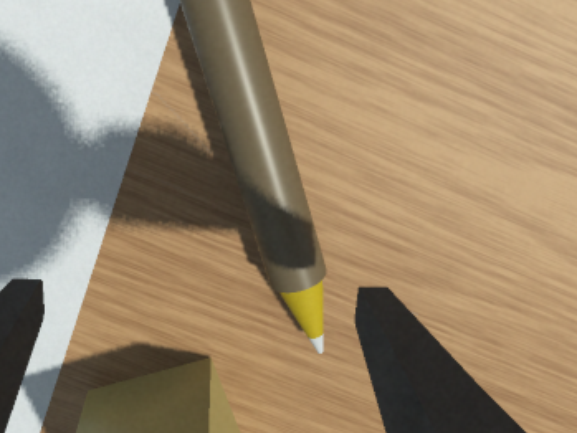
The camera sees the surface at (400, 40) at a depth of 6.3 in.
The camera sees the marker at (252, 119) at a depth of 5.9 in.
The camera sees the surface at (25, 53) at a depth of 6.0 in.
